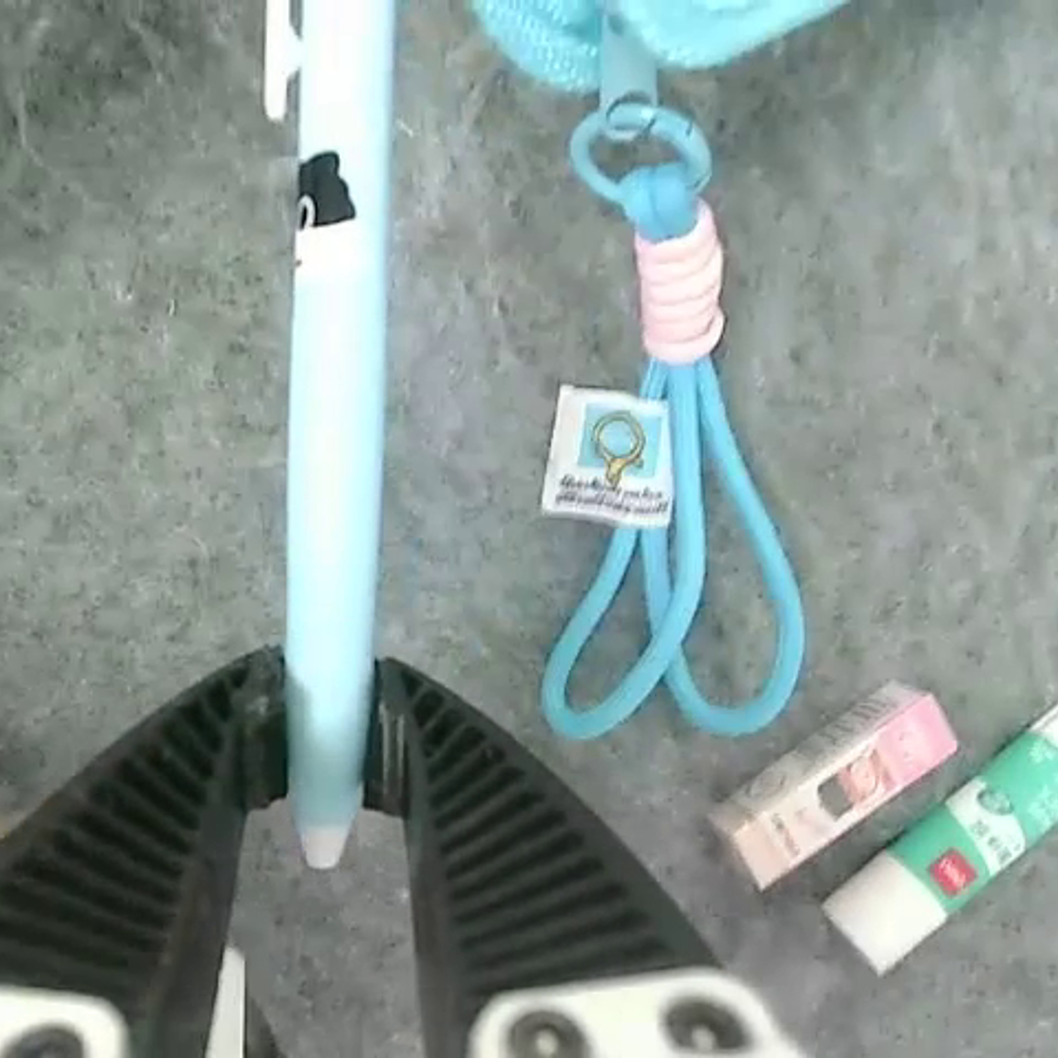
How much length does the pink eraser box have, in centimetres?
6.0 cm
What's the straight distance from the pink eraser box seen at <891, 739> over to the green glue stick seen at <979, 832>, in centimetres?
3.6 cm
For this image, determine the depth of the pink eraser box. [centimetres]
23.8 cm
At what distance from the camera does the slim light-blue plastic pen appear, in centimetres?
11.2 cm
